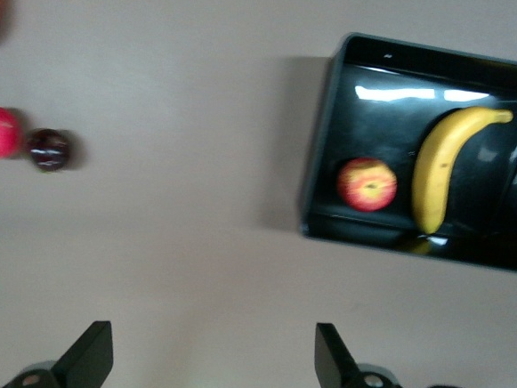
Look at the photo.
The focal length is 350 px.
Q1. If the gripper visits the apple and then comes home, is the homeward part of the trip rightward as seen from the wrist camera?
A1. No.

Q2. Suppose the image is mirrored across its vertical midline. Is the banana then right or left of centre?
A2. Left.

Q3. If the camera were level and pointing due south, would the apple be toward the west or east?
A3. West.

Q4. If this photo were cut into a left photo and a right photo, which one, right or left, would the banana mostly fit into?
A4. Right.

